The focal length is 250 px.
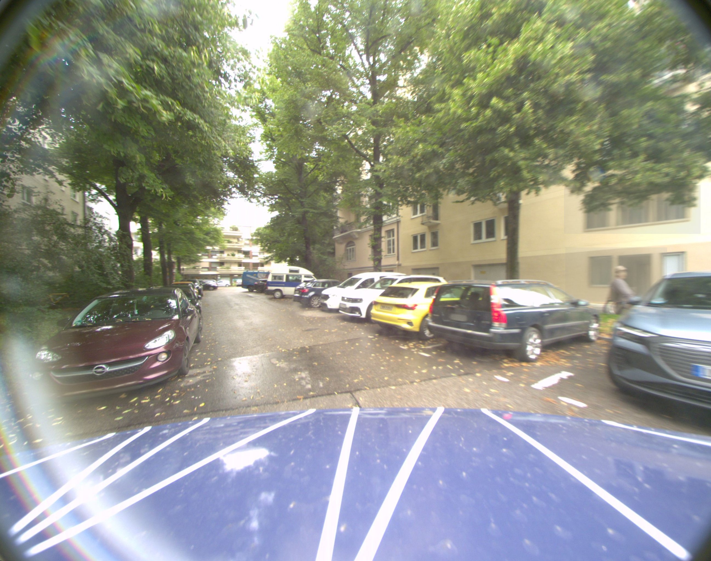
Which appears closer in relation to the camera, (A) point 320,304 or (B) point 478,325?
(B) point 478,325

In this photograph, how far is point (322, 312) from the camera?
11.7 meters

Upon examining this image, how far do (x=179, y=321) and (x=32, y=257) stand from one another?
7.33 m

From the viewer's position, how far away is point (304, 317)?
10365 mm

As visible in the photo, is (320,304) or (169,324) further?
(320,304)

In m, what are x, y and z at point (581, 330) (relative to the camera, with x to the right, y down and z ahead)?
(4.77, 1.00, 5.30)

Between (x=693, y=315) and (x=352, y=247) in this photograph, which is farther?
(x=352, y=247)

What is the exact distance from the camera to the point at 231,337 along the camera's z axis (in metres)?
7.37

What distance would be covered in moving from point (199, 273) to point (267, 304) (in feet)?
159

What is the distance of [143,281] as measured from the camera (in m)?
16.5

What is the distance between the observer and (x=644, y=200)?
22.8 feet

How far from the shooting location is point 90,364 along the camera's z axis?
3.31 meters

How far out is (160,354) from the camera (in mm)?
3810

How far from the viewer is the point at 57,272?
8120 millimetres

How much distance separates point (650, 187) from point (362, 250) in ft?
74.8

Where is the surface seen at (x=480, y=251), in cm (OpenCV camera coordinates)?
(773, -197, 1560)

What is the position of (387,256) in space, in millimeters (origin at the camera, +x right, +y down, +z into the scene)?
(2890, -2592, 23848)

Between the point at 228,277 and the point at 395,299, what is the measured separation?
2292 inches

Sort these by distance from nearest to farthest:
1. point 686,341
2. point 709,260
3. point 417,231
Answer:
point 686,341
point 709,260
point 417,231

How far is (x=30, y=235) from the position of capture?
22.7ft

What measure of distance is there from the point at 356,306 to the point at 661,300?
21.2 feet

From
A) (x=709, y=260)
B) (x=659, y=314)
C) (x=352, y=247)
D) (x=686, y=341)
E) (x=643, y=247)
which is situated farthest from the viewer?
(x=352, y=247)

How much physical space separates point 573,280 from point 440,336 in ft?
35.9
